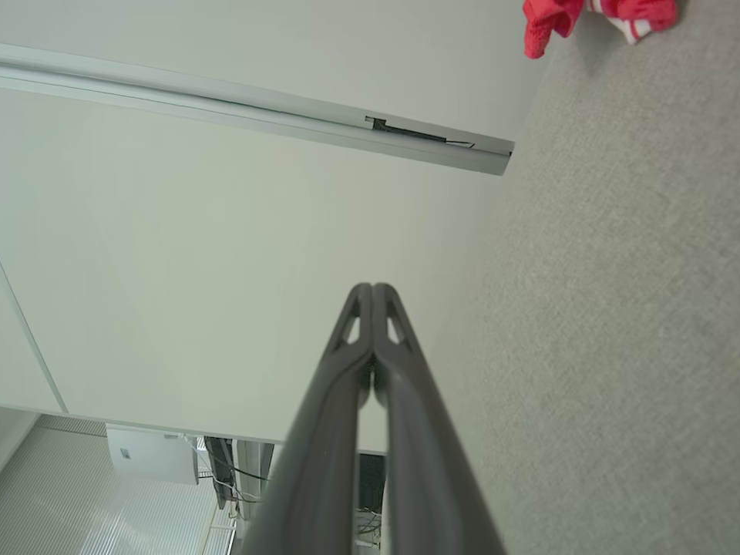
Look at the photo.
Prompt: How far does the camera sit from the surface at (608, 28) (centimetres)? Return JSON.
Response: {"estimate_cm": 21.5}

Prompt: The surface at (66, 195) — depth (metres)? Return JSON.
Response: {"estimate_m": 0.737}

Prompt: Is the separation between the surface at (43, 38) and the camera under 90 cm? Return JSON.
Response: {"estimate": true}

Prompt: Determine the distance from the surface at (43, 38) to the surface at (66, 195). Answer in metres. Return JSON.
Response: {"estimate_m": 0.284}

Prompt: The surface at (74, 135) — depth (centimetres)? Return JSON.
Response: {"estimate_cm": 66.5}

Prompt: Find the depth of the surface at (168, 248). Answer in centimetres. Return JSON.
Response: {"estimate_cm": 80.6}

